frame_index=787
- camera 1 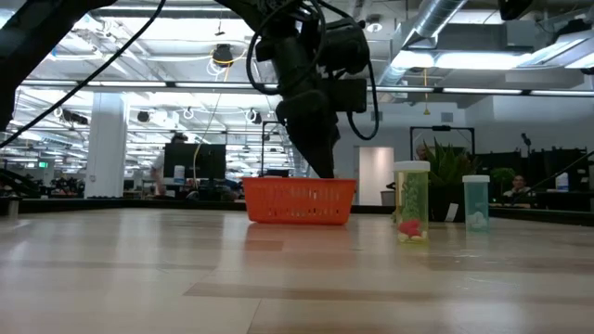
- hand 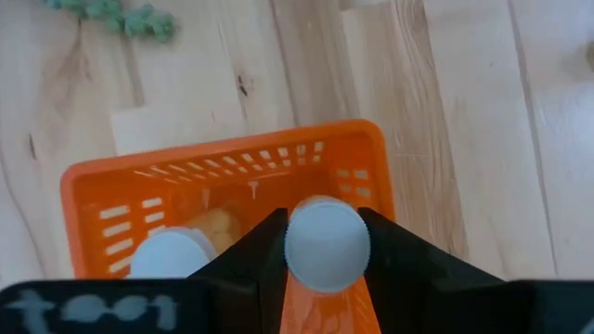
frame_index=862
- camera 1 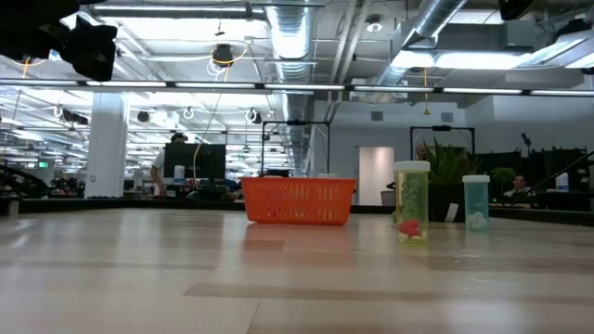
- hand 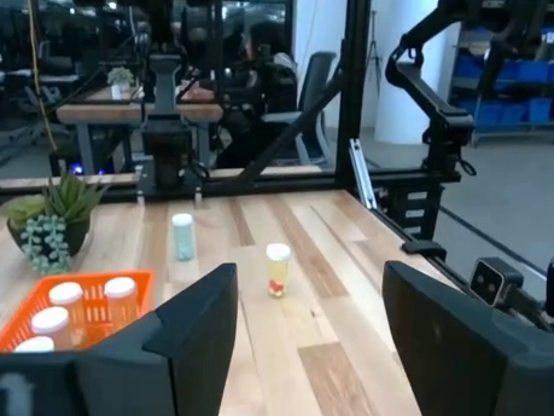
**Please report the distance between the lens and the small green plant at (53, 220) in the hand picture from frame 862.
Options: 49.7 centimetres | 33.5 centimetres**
49.7 centimetres

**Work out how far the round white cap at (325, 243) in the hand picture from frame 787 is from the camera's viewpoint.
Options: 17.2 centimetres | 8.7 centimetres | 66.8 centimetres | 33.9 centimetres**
8.7 centimetres

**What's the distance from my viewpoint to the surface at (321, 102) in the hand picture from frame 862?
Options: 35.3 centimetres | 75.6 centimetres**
75.6 centimetres

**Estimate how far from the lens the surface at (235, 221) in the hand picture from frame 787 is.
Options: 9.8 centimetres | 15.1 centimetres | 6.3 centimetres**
15.1 centimetres

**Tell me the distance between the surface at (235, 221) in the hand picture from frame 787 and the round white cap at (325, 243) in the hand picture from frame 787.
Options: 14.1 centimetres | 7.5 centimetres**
7.5 centimetres

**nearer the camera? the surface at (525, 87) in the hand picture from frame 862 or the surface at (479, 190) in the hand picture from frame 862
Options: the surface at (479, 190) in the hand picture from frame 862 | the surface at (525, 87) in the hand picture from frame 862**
the surface at (479, 190) in the hand picture from frame 862

